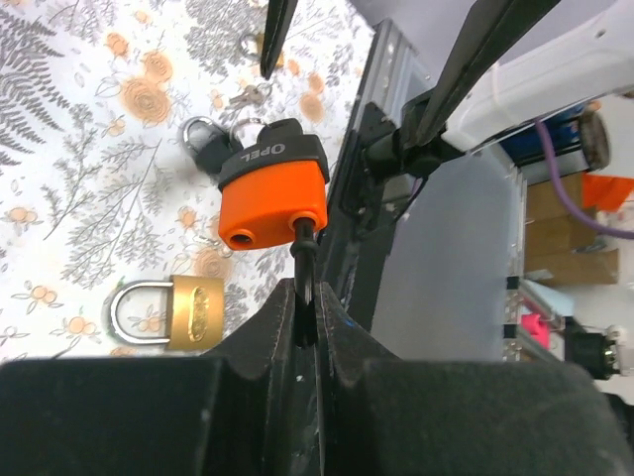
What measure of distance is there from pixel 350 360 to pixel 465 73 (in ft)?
0.470

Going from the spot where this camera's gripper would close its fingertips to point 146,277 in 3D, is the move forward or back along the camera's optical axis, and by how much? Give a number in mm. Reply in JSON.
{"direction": "forward", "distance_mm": 194}

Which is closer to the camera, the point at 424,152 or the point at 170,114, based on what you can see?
the point at 170,114

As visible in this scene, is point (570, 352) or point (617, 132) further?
point (617, 132)

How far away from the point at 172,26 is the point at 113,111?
12.4 centimetres

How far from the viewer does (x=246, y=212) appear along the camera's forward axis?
14.4 cm

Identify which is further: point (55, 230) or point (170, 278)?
point (170, 278)

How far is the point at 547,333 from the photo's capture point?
35.70 inches

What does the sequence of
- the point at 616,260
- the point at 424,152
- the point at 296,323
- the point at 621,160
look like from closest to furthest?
the point at 296,323 < the point at 424,152 < the point at 616,260 < the point at 621,160

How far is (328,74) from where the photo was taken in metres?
0.549

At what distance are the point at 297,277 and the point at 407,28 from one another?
699mm

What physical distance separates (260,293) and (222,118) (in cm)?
19.3

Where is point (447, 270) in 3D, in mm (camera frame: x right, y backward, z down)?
(239, -672, 50)

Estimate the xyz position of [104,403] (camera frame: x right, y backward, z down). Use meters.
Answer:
(-0.016, -0.031, 0.013)

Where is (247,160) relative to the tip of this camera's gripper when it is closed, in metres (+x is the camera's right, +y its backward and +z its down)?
(-0.024, -0.008, -0.051)

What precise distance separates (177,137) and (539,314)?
851mm

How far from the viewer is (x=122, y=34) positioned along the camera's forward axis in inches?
14.30

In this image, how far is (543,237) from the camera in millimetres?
2036

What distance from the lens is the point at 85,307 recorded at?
30.8cm

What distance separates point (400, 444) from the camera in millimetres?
33

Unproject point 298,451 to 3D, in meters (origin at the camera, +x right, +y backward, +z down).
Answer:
(-0.011, -0.416, 0.226)

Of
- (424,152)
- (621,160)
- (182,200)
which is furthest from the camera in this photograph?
(621,160)

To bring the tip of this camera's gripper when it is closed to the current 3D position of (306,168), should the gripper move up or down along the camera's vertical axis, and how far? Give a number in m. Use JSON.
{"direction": "up", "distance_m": 0.047}

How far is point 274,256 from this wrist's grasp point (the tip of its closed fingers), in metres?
0.290

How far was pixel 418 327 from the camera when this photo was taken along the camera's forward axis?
23.34 inches

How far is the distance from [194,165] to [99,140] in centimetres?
8.8

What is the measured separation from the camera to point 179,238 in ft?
1.209
